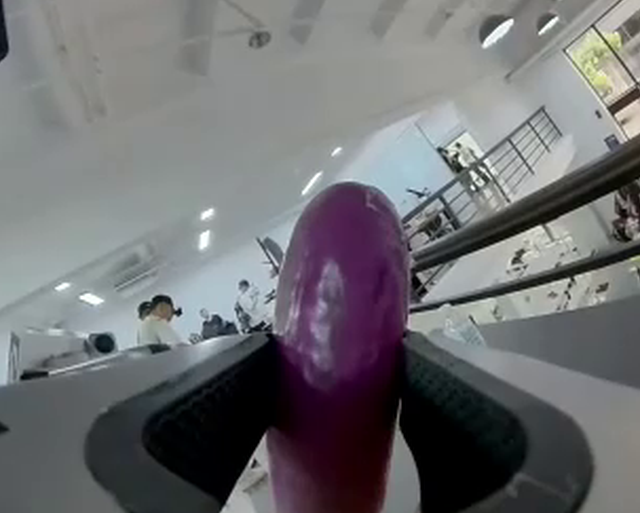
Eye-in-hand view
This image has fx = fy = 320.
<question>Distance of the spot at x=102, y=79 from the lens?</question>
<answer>I'd estimate 2.13 meters.</answer>
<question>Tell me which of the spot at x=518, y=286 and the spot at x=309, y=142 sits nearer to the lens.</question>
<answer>That would be the spot at x=518, y=286.</answer>
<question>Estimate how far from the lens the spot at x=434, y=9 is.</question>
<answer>The spot at x=434, y=9 sits about 3.81 meters away.</answer>
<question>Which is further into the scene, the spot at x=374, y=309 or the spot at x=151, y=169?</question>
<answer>The spot at x=151, y=169, it's more distant.</answer>
